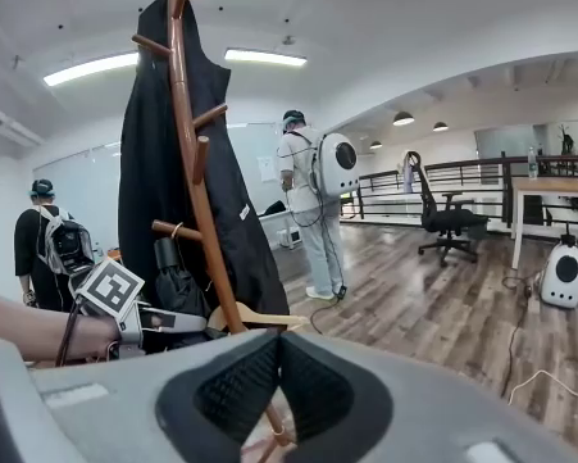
Question: What's the depth of the stand at column 198, row 208 in this frame? Give it in cm. Digits only.
Answer: 34

Question: Depth estimate for the spot at column 382, row 219, please. Give it in cm. Digits only.
Answer: 372

Question: For this image, is the camera closer to the spot at column 295, row 91 or not, when compared with the spot at column 195, row 234?
Answer: No.

Question: Give me the depth of the spot at column 203, row 92. Give it in cm. Digits only.
Answer: 37

Question: The spot at column 295, row 91 to the stand at column 198, row 208, how far? Give it in cm. Digits only.
Answer: 463

Question: Checking: how far is the spot at column 340, row 121 from my camera right now? Give it in cm. Digits only.
Answer: 383

Question: The spot at column 236, row 144 and the spot at column 213, row 235: which one is nearer to the camera?
Answer: spot at column 213, row 235

